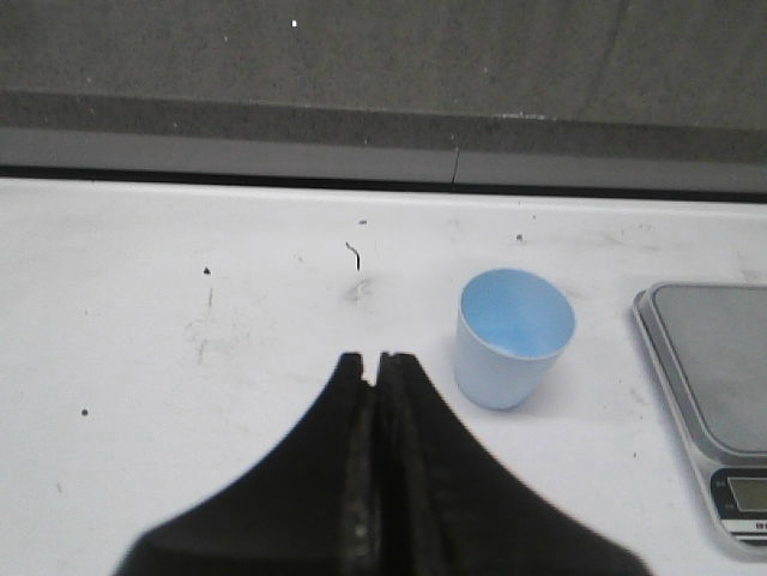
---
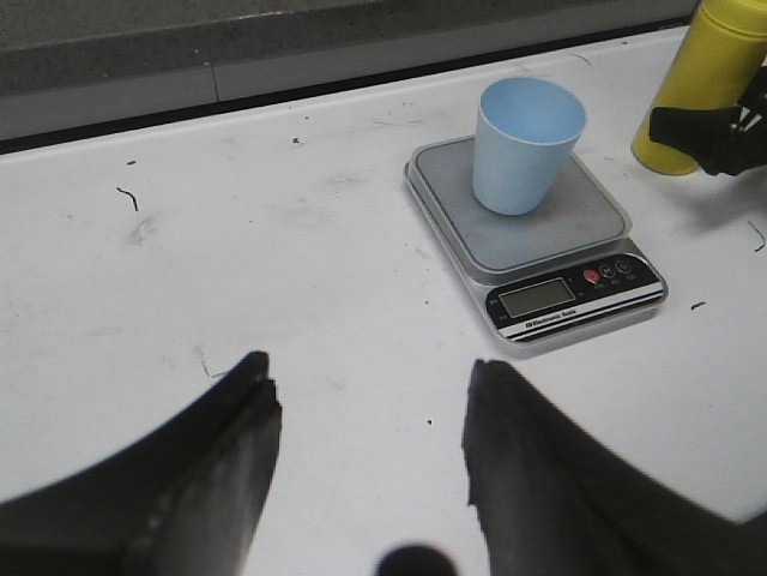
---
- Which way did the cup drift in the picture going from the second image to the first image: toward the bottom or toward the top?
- Toward the bottom.
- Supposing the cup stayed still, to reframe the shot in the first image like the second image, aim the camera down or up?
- Down.
